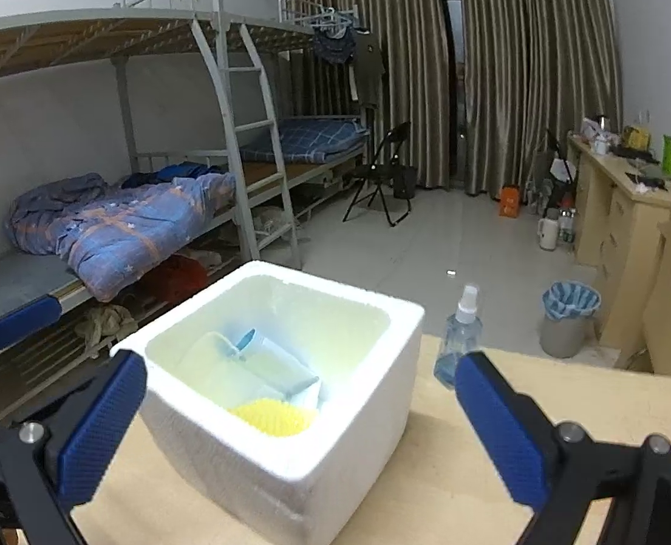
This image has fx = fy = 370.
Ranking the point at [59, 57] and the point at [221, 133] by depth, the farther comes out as the point at [221, 133].
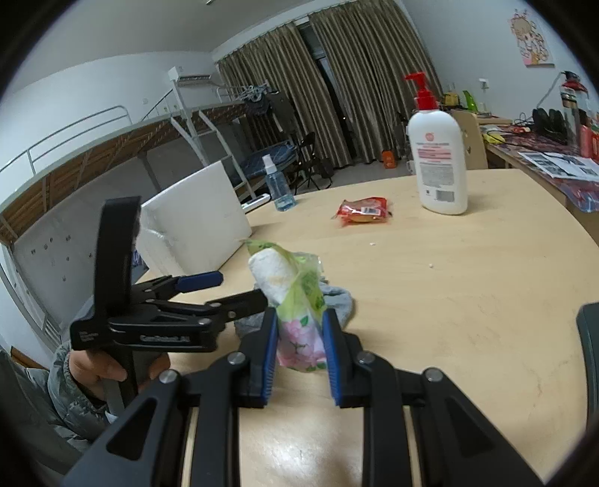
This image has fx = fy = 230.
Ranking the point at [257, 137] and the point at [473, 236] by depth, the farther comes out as the point at [257, 137].
